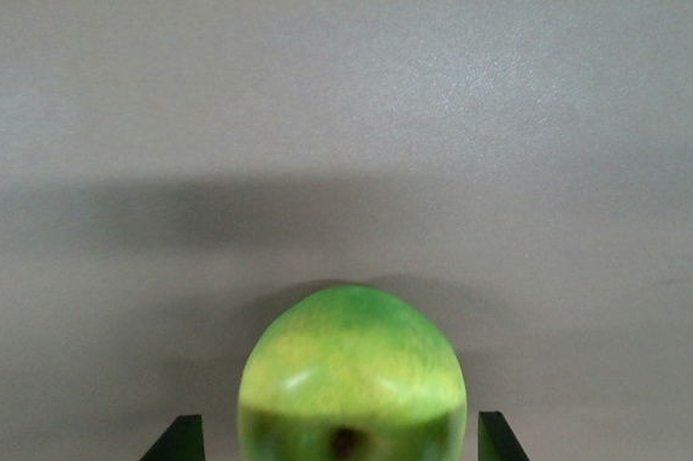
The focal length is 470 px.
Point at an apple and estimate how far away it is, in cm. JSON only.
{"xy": [351, 400], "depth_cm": 13.7}
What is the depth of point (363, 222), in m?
0.192
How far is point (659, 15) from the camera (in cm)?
17.7
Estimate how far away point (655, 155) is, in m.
0.189
